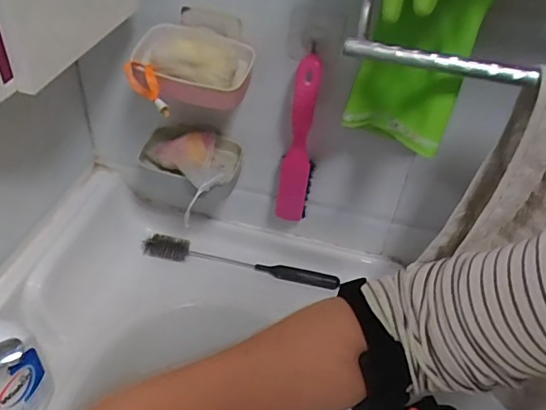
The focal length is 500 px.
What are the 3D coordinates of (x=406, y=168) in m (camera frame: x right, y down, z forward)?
(0.177, -0.048, 0.659)

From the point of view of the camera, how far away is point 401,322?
0.338m

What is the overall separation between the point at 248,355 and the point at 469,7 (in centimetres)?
36.0

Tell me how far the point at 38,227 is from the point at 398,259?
0.500 meters

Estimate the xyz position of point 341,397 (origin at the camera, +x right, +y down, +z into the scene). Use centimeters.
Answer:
(4.6, 13.0, 33.5)

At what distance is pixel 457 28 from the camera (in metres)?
0.466

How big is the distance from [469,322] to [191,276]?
1.561ft

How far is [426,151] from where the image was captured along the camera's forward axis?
492 millimetres

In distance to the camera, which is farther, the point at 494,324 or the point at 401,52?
the point at 401,52

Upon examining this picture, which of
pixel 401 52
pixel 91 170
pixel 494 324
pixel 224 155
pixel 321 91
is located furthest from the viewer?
pixel 91 170

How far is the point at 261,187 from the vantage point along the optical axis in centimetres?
71.8

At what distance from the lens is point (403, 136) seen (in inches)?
19.85

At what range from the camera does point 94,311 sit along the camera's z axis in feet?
2.110

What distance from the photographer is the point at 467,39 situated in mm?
485

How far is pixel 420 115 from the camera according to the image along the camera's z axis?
49.3 cm

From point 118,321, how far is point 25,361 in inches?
6.10

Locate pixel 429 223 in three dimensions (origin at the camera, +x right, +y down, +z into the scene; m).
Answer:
(0.221, 0.026, 0.704)

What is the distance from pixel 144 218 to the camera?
75.8cm

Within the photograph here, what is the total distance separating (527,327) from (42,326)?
1.776ft

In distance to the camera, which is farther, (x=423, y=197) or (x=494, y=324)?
(x=423, y=197)

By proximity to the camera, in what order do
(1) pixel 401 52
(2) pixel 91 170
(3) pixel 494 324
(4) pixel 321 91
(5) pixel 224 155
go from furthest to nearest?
(2) pixel 91 170
(5) pixel 224 155
(4) pixel 321 91
(1) pixel 401 52
(3) pixel 494 324

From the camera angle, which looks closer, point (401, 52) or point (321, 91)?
point (401, 52)
